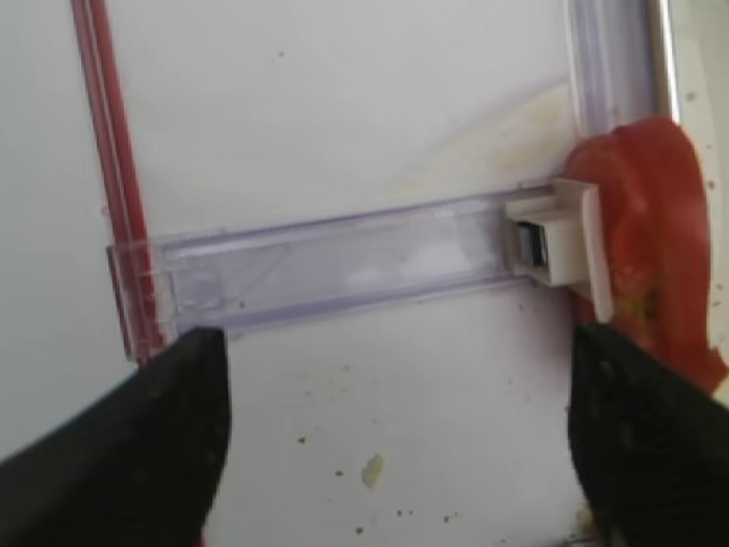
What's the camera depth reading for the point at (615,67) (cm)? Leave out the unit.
24.0

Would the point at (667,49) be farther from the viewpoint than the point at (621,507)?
Yes.

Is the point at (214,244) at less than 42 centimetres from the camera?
Yes.

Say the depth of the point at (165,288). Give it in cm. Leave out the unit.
24.3

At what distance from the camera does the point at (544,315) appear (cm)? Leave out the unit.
25.5

